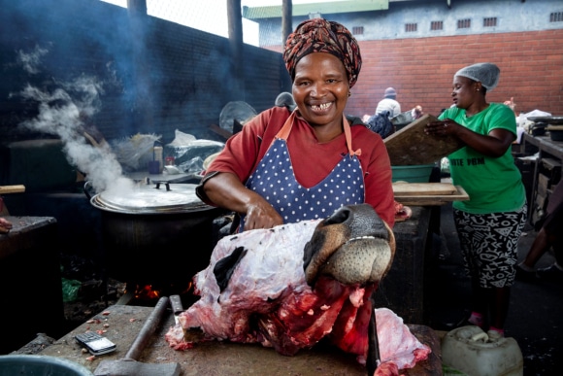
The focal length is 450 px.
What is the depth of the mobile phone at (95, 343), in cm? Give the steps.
Edge pixels: (74, 337), (116, 349)
Real size across the view ≈ 20.2 cm
Size in the image = √((116 - 74)² + (349 - 337)²) = 44 px
Depth = focal length · real size / size in the image = 450 · 20.2 / 44 = 206.6 cm
